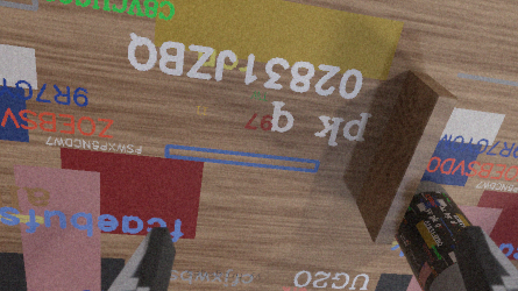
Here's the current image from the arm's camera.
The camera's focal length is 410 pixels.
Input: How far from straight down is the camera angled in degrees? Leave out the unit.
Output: 29
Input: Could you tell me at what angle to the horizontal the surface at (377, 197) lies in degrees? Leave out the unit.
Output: 90
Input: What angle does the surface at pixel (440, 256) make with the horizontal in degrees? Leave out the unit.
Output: 90
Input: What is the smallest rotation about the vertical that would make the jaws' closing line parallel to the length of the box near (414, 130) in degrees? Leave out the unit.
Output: 76
